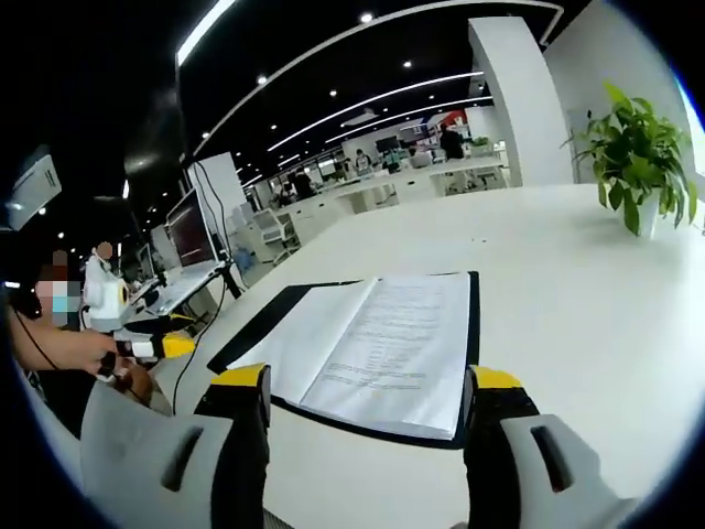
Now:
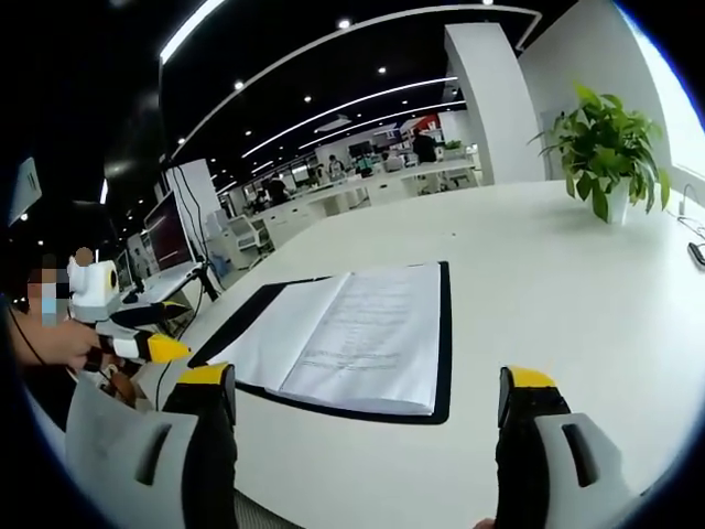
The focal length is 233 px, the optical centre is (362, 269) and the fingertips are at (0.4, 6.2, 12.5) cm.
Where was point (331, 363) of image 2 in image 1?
[354, 378]
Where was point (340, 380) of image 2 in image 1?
[363, 398]
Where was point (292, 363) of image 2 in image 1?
[314, 375]
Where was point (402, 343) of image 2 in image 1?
[428, 362]
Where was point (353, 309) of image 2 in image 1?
[378, 320]
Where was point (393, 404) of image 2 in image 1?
[416, 428]
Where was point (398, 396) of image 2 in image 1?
[421, 419]
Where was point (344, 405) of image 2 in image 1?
[366, 424]
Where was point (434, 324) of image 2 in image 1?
[461, 343]
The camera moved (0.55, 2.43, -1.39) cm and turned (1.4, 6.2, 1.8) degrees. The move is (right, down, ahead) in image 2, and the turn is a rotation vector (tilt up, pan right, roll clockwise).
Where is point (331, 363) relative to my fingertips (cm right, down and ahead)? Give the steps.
In image 1: (354, 378)
Lens distortion: too large to triangulate
Estimated depth ≈ 27.2 cm
Right of the camera ≈ -3.9 cm
Down from the camera ≈ 11.6 cm
Offset = (right, down, depth) - fingertips = (-3.9, 11.6, 27.2) - (0.4, 6.2, 12.5) = (-4.3, 5.4, 14.7) cm
Would the fingertips close on that exact spot? no
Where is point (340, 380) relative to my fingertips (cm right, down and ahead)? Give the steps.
In image 1: (363, 398)
Lens distortion: too large to triangulate
Estimated depth ≈ 24.0 cm
Right of the camera ≈ -2.4 cm
Down from the camera ≈ 12.5 cm
Offset = (right, down, depth) - fingertips = (-2.4, 12.5, 24.0) - (0.4, 6.2, 12.5) = (-2.8, 6.3, 11.5) cm
Would the fingertips close on that exact spot? no
